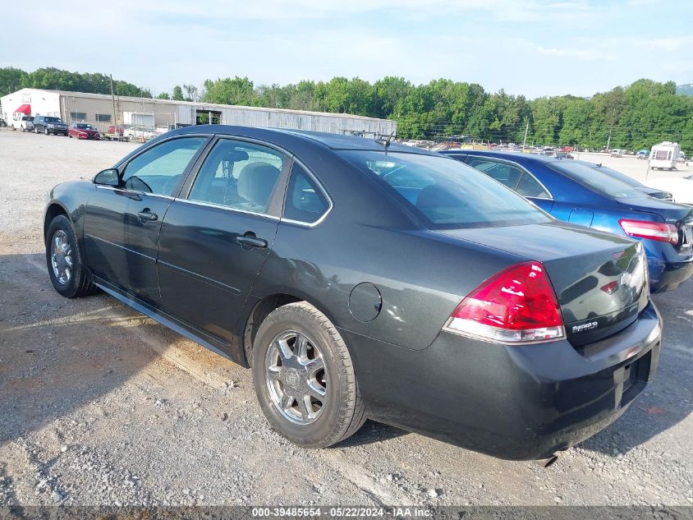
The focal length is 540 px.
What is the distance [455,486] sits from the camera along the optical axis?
2598 mm

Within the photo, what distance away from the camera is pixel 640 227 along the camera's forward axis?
5.20m

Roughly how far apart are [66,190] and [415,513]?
159 inches

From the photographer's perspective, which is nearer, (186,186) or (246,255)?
(246,255)

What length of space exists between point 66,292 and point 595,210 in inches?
204

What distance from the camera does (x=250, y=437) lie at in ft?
9.54

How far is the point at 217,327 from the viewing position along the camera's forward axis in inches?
127

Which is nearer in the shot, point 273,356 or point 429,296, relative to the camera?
point 429,296

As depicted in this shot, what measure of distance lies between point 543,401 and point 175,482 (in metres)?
1.68

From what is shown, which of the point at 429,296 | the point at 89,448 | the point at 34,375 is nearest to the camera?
the point at 429,296

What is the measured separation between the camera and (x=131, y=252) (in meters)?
3.81

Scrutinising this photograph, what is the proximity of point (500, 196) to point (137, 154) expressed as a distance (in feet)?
9.11

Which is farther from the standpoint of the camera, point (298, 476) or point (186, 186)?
point (186, 186)

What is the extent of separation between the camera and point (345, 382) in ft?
8.26

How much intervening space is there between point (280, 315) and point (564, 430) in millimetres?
1430

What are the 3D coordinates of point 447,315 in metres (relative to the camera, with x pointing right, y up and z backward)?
(0.42, -0.23, -2.20)

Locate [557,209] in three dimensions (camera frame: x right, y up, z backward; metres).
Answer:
(2.26, 0.54, -5.73)

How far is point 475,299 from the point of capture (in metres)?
2.16

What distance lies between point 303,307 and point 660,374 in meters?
3.04

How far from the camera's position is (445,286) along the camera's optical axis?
7.33 ft

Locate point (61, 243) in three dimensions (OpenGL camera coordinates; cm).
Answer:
(-258, 15, -485)

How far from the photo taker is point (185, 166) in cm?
366

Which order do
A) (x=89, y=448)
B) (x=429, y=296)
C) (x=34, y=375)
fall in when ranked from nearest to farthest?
(x=429, y=296) < (x=89, y=448) < (x=34, y=375)
